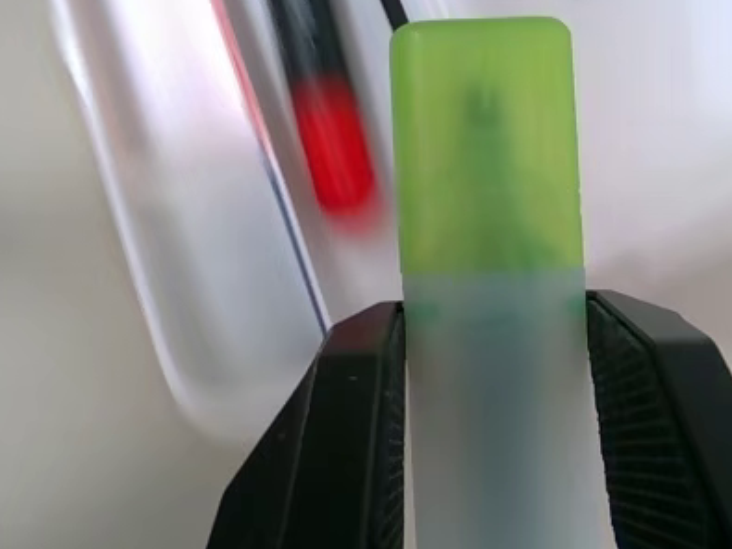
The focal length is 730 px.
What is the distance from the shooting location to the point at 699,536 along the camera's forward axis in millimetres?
59

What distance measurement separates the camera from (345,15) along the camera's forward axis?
0.21m

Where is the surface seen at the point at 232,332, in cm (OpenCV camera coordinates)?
(-3.4, 1.5, 19.3)

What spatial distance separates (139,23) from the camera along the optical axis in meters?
0.21

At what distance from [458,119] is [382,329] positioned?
0.03m

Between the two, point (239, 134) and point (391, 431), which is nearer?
point (391, 431)

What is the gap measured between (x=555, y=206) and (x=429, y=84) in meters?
0.02

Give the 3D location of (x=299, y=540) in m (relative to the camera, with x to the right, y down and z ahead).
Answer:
(-0.005, 0.022, 0.062)

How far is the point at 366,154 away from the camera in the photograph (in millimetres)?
201

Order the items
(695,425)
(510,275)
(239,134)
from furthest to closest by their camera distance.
(239,134) → (510,275) → (695,425)

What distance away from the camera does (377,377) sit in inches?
2.94

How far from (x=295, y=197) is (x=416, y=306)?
0.367 feet

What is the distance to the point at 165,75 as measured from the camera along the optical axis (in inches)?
8.18

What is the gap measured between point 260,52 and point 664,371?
0.17m

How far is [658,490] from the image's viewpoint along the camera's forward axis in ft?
0.22

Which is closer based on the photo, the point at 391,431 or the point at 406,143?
the point at 391,431

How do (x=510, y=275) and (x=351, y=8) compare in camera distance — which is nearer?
(x=510, y=275)

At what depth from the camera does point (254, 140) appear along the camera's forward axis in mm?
204

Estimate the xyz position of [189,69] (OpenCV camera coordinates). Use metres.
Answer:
(-0.049, -0.057, 0.209)

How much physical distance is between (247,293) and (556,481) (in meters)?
0.12

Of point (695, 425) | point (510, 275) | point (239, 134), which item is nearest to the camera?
point (695, 425)

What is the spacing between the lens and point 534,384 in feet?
0.31

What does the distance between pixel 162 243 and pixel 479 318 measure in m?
0.13
